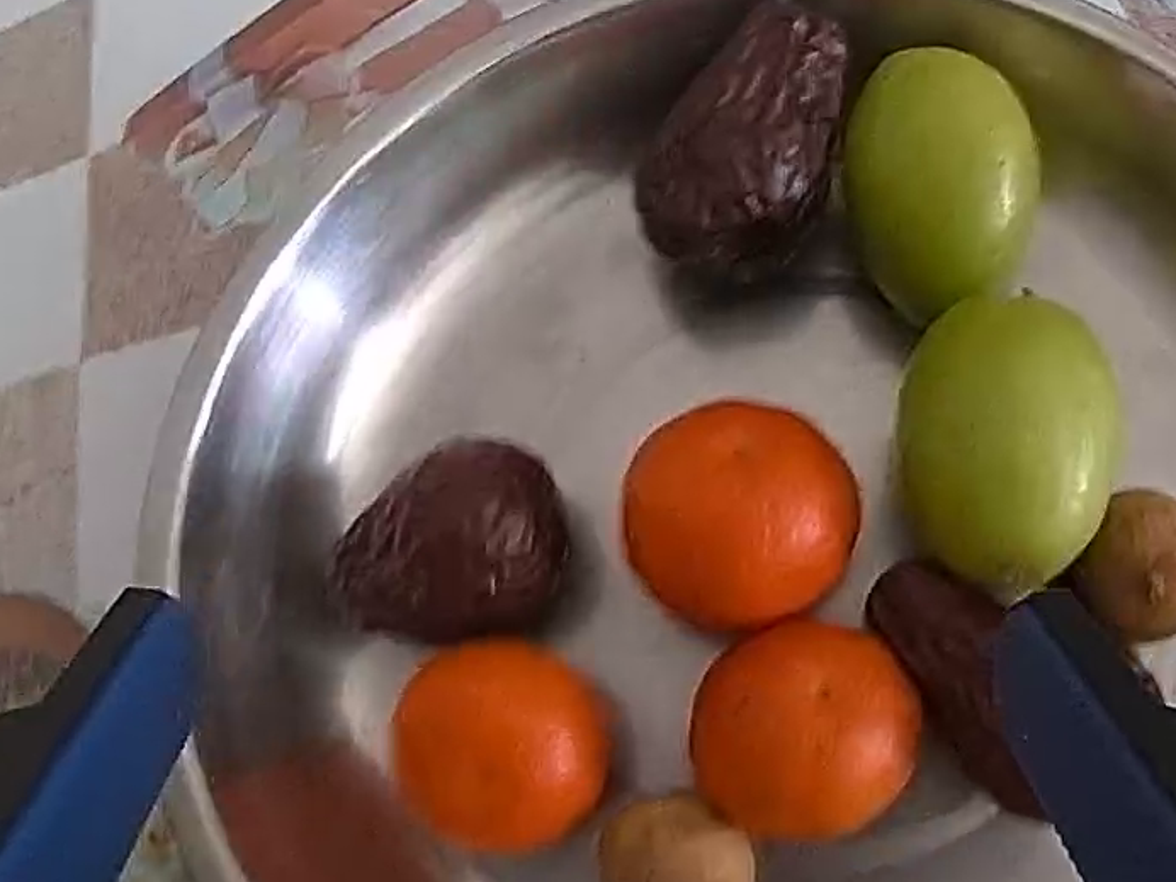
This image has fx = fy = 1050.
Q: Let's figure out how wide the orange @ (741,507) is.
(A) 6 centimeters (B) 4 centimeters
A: (B)
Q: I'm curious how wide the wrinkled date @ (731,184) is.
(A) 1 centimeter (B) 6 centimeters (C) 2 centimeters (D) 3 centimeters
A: (D)
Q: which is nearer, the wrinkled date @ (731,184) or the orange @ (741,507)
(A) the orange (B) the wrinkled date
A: (A)
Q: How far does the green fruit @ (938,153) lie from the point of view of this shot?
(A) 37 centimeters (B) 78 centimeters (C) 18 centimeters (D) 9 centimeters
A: (C)
